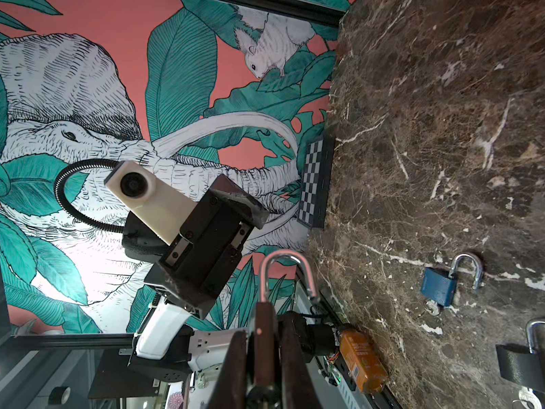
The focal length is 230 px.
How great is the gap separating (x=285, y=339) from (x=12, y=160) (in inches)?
35.14

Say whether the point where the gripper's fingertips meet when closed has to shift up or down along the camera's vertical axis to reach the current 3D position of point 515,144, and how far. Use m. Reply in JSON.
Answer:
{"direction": "up", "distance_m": 0.112}

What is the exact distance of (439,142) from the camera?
1.113ft

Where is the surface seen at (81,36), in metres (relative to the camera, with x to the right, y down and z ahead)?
(-0.503, -0.413, 0.588)

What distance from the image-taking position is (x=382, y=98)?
0.466 meters

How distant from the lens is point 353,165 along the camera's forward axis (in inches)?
21.59

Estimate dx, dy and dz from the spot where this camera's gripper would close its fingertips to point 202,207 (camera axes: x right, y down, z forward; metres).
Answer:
(-0.064, -0.050, 0.133)

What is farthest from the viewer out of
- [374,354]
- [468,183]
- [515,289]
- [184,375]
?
[184,375]

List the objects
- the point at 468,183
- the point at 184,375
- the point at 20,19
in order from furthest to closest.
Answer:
the point at 20,19
the point at 184,375
the point at 468,183

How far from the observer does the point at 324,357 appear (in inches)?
22.57

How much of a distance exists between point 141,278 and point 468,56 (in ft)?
2.936

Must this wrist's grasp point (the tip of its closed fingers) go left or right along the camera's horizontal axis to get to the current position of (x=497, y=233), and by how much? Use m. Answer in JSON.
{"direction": "right", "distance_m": 0.249}

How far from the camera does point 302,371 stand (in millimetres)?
68

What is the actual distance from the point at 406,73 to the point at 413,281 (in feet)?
1.062

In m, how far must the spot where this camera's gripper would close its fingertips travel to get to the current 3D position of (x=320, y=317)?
0.519

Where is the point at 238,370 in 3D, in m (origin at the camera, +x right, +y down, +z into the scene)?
(-0.010, 0.046, 0.066)

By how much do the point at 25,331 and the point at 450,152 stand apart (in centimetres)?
117.3

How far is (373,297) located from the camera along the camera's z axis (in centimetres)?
44.0

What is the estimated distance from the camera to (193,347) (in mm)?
465

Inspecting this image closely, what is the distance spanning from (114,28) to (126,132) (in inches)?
9.79

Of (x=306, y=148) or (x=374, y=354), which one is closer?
(x=374, y=354)

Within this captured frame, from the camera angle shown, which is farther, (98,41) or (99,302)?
(99,302)

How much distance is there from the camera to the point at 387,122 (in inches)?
17.57

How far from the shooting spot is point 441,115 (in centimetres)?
34.1

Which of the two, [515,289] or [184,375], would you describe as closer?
[515,289]

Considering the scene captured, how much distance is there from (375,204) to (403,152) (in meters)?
0.102

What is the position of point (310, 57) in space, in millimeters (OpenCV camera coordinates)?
(115, -422, 727)
